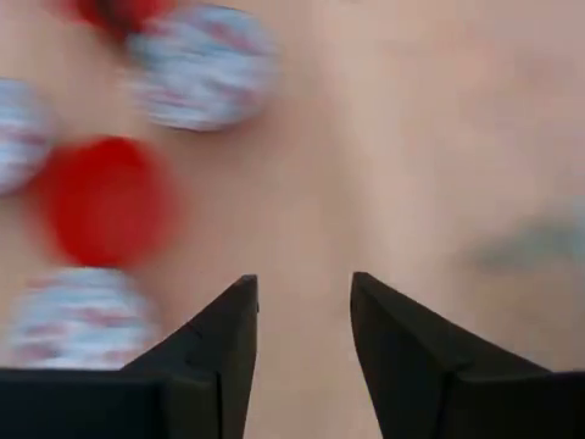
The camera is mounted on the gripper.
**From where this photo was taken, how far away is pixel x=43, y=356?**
Approx. 31.1 cm

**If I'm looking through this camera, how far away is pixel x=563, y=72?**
Approx. 35.7 cm

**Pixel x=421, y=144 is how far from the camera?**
Approx. 35.4 cm

